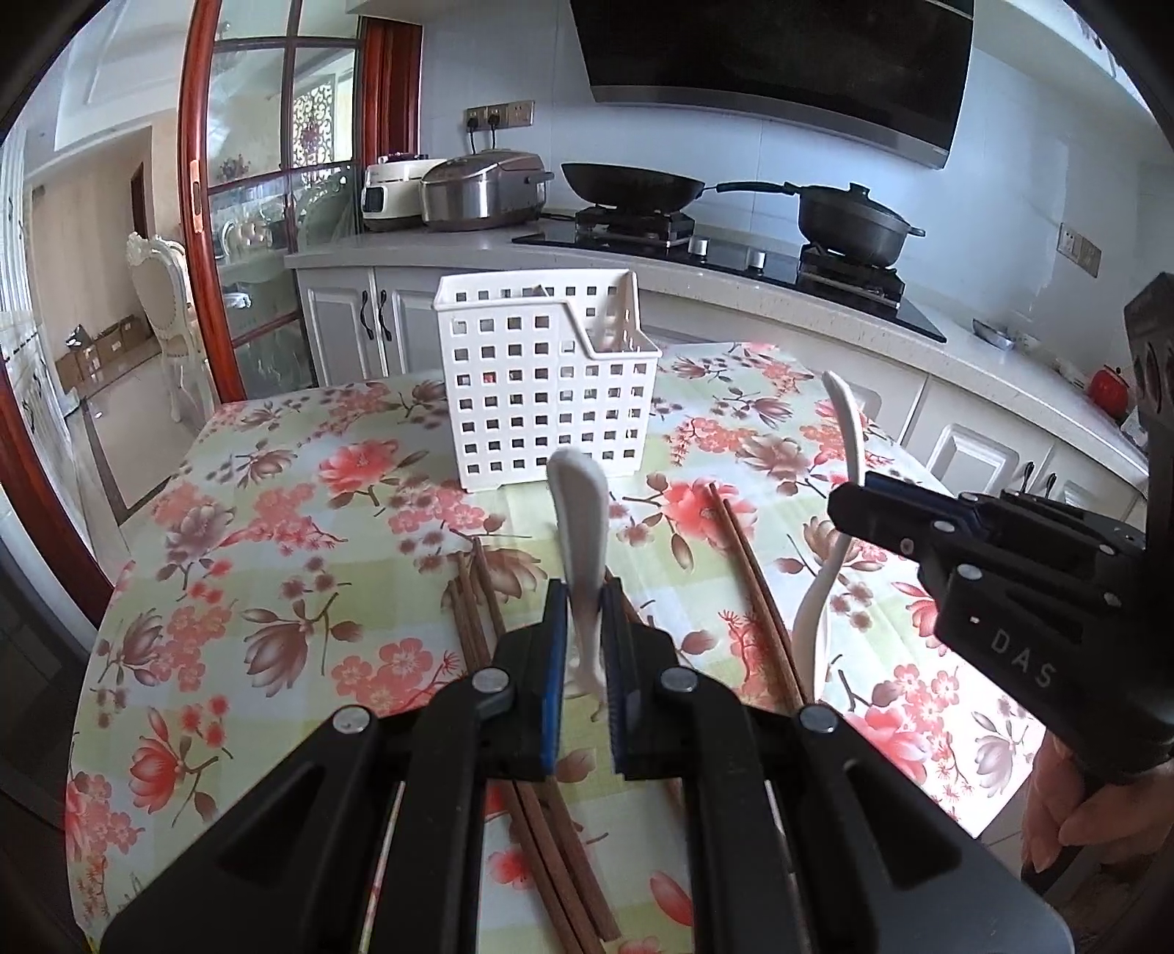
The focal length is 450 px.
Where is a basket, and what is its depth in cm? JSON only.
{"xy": [548, 356], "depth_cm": 28.2}
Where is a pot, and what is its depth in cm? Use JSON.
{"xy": [841, 220], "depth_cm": 61.7}
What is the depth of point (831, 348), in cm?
58.2
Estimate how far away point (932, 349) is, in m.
0.49
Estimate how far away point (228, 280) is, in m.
0.94
